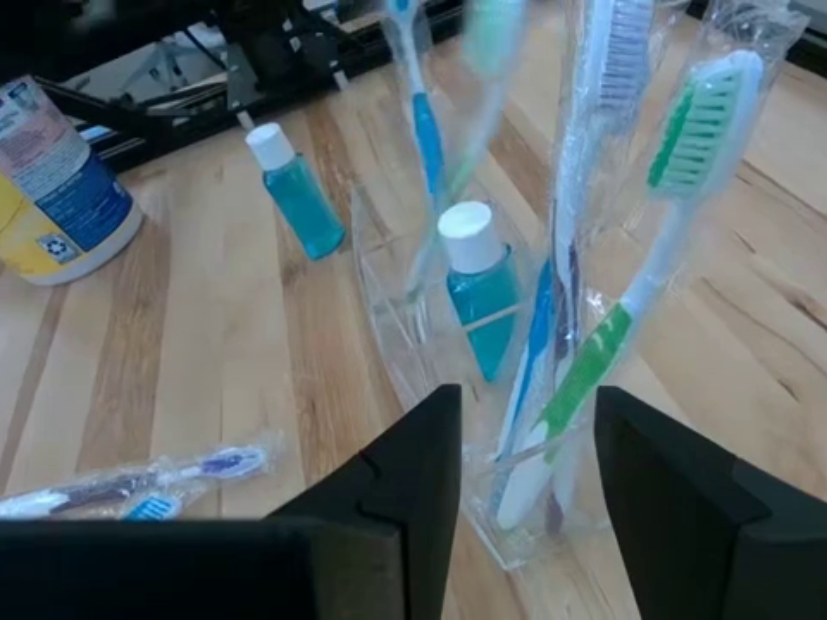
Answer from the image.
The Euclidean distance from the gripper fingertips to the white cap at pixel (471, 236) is 12 centimetres.
